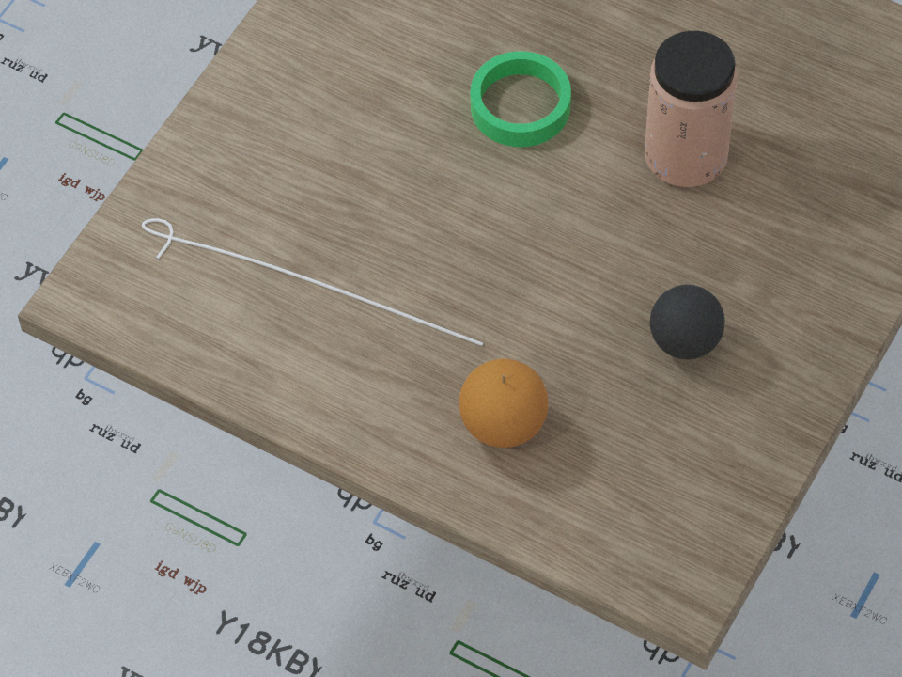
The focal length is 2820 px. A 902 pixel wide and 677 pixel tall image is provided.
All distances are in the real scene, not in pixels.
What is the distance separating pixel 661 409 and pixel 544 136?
30.8 centimetres

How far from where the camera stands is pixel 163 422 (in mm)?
3292

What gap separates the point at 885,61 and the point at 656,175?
26.2 centimetres

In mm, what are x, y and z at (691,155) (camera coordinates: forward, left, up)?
(2568, -219, 167)

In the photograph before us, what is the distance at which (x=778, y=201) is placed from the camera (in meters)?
2.608

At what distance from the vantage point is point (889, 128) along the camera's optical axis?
8.695 ft

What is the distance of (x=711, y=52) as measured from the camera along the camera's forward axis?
2.517 m

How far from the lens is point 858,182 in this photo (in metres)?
2.618

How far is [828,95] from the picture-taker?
2672 mm

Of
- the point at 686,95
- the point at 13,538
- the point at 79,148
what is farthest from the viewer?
the point at 79,148

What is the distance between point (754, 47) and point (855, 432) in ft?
2.332

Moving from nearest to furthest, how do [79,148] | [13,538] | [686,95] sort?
[686,95], [13,538], [79,148]

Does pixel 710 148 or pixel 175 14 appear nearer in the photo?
pixel 710 148

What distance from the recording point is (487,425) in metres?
2.426

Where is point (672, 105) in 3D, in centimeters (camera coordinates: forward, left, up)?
(251.4, -19.8, 20.8)

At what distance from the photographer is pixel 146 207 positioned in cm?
261.5

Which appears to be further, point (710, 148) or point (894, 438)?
point (894, 438)

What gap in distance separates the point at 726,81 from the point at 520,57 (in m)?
0.249

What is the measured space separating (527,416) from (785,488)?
235 mm

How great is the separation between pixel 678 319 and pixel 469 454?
0.219m

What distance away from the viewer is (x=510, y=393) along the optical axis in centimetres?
242.1

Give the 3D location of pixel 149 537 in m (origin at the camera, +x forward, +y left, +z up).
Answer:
(3.212, 0.344, -0.227)

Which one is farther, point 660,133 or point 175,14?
point 175,14
